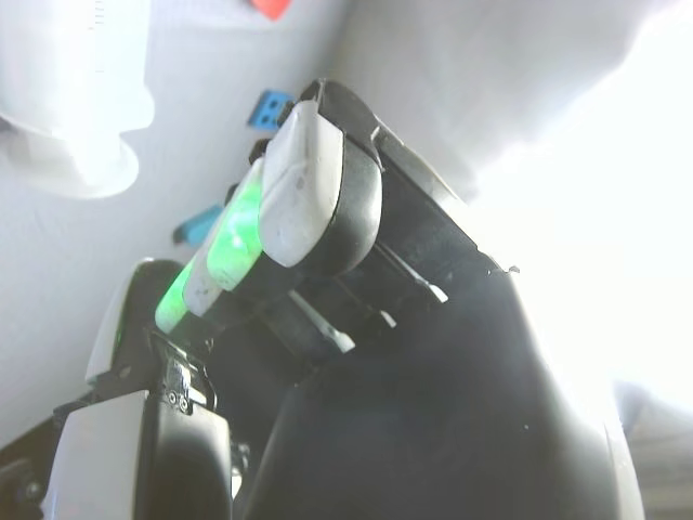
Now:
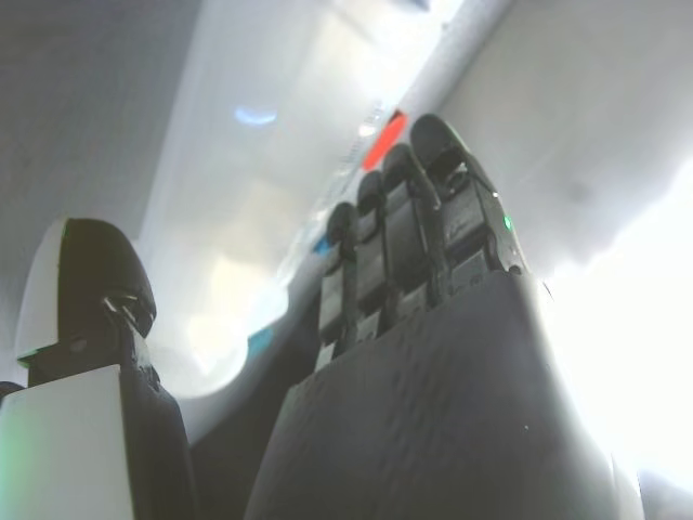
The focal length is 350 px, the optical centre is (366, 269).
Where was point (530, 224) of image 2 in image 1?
[482, 104]
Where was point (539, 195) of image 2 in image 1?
[490, 70]
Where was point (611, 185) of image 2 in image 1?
[563, 55]
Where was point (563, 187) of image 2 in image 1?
[514, 60]
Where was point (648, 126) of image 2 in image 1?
out of view
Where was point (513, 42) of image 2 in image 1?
out of view
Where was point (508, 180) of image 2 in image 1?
[458, 54]
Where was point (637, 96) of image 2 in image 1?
out of view
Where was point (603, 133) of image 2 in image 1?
out of view
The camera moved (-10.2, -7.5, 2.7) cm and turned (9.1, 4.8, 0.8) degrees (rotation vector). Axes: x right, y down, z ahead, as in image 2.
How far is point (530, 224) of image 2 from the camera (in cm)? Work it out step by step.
Match in image 1: (482, 104)
Lens distortion: small
With the camera's turn undone = (482, 104) rotated by (-9.1, -4.8, -0.8) degrees = (443, 169)
Disparity in x = 443 - 530 = -87 px
Pixels from centre = 443 - 366 = 77 px
Depth = (focal length * move right - pixels from centre * move ahead) / disparity = (350 * (-10.2) - 77 * 2.7) / (-87) = (-3570 - 207.9) / (-87) = -3777.9 / (-87) = 43.4 cm
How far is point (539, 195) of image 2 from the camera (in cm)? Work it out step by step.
Match in image 1: (490, 70)
Lens distortion: small
With the camera's turn undone = (490, 70) rotated by (-9.1, -4.8, -0.8) degrees = (448, 140)
Disparity in x = 448 - 539 = -91 px
Pixels from centre = 448 - 366 = 82 px
Depth = (focal length * move right - pixels from centre * move ahead) / disparity = (350 * (-10.2) - 82 * 2.7) / (-91) = (-3570 - 221.4) / (-91) = -3791.4 / (-91) = 41.7 cm
